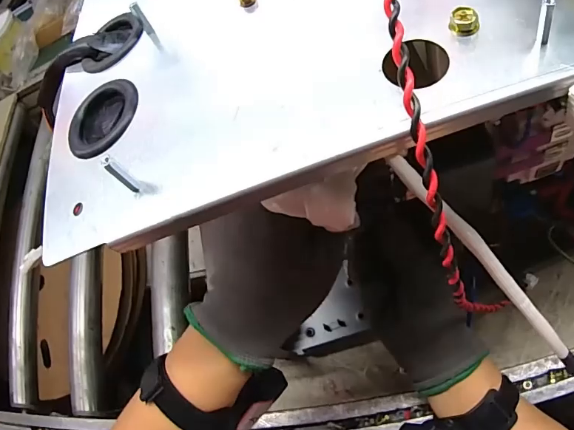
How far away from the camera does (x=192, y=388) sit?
0.839 ft

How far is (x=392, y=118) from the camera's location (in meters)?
0.146

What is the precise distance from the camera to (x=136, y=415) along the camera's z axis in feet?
0.858

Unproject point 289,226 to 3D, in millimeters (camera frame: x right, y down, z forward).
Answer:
(1, 6, 239)

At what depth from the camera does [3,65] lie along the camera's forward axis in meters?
0.837

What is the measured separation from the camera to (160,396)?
0.260m

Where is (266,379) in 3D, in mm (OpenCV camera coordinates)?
(-20, 120, 320)

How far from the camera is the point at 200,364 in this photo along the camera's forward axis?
0.256 metres

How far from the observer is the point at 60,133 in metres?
0.208

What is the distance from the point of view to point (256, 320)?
252 millimetres

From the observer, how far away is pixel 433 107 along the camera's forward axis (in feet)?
0.467

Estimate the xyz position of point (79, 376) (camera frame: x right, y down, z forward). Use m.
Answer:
(-0.282, 0.207, 0.525)
